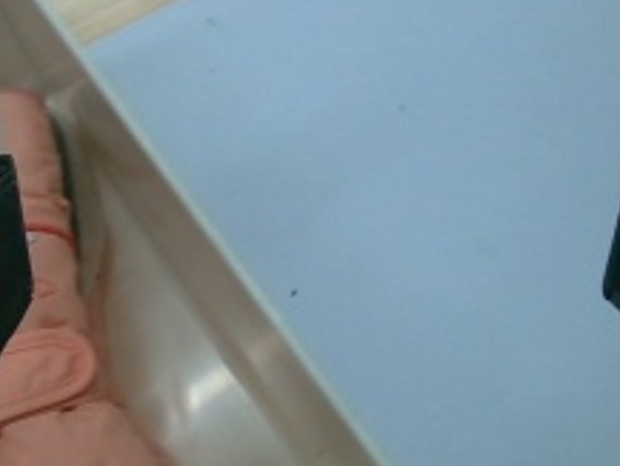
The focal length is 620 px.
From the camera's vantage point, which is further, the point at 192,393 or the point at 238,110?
the point at 238,110

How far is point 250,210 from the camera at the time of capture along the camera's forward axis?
0.958 feet

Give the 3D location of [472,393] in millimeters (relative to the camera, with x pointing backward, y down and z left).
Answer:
(-263, 66, -67)

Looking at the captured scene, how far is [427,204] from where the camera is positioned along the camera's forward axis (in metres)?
0.297

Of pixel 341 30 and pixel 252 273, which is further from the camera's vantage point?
pixel 341 30

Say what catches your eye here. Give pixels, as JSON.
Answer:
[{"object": "pink padded glove", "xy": [30, 424]}]

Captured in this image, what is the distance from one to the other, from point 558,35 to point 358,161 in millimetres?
139

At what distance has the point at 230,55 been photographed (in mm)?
328

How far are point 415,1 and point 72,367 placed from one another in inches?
10.32

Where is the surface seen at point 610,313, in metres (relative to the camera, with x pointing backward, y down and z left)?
(-0.280, 0.035, -0.131)

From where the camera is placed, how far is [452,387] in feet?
0.866

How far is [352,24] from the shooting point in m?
0.339

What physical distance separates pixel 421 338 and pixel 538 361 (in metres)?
0.050

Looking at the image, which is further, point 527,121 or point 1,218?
point 527,121

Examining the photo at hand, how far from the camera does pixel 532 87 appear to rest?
0.327 metres

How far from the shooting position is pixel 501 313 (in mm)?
277

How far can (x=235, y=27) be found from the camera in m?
0.336
